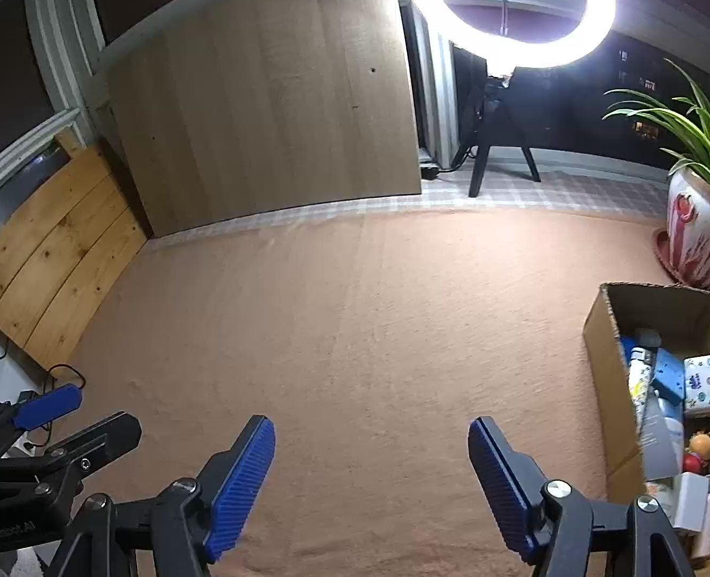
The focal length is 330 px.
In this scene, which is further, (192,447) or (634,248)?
(634,248)

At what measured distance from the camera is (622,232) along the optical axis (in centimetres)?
37.0

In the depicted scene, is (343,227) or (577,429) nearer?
(577,429)

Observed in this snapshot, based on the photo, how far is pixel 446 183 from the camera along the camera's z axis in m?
0.532

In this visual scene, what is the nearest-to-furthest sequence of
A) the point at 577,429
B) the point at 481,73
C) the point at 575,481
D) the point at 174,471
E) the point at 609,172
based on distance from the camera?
the point at 575,481, the point at 577,429, the point at 174,471, the point at 481,73, the point at 609,172

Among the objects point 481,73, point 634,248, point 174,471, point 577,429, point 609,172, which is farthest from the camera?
point 609,172

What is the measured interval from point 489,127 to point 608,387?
397 mm

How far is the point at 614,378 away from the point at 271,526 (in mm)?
296

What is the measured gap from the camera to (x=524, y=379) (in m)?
0.256

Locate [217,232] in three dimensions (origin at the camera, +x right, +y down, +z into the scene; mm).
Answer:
(-249, -107, 565)

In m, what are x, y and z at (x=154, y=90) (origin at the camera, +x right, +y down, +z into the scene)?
(-0.367, -0.380, 0.449)

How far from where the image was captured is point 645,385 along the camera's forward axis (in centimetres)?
18.6

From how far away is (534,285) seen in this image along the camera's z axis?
330 mm

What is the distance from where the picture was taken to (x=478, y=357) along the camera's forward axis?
0.283 metres

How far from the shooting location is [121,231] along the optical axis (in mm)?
583

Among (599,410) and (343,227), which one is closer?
(599,410)

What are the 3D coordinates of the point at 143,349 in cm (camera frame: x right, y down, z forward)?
(-29.5, 7.4, 38.7)

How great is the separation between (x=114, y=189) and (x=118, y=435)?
68.9 cm

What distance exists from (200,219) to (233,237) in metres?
0.133

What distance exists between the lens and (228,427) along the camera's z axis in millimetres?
281

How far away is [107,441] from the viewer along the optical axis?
106 mm

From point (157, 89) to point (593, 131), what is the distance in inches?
32.65

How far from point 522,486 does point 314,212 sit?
0.512 metres
